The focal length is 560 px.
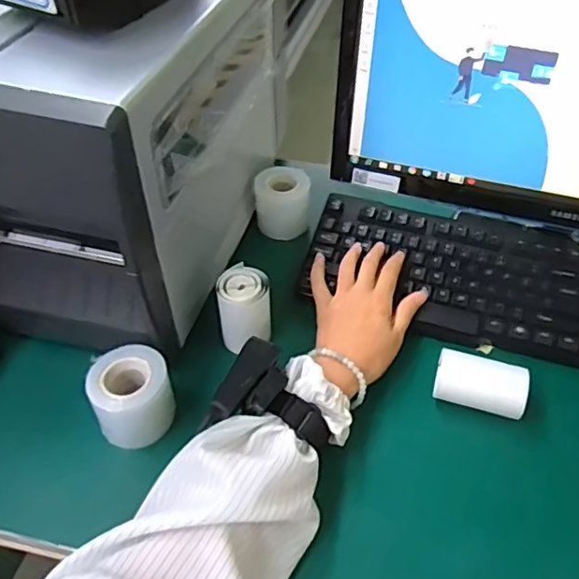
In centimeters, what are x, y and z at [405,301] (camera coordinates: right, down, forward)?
(11.4, 1.1, 54.8)

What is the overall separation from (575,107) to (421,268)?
0.218 m

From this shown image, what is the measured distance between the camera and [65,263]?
0.502 m

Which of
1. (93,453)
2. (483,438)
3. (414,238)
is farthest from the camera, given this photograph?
(414,238)

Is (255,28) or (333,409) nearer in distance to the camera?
(333,409)

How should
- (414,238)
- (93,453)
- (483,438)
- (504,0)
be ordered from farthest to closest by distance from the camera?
(414,238), (93,453), (483,438), (504,0)

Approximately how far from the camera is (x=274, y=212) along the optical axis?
63.9cm

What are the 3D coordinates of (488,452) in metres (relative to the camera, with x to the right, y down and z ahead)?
(0.172, 0.139, 0.489)

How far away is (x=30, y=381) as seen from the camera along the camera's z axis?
0.553 meters

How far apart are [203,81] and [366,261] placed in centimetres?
23.4

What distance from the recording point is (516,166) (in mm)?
530

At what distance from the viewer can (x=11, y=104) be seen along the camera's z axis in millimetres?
417

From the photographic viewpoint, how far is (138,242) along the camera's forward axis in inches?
16.81

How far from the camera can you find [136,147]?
0.379 meters

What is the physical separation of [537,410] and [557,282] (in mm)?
139

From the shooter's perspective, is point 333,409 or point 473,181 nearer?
point 333,409

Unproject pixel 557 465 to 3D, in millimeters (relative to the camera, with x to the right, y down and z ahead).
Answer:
(228, 148, 476)

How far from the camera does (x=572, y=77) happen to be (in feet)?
1.502

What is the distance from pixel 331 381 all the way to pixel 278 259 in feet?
0.692

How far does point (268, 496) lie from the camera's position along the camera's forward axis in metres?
0.404

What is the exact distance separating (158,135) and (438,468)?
1.136 feet

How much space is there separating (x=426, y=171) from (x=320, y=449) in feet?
0.955

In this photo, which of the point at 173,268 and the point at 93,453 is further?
the point at 93,453
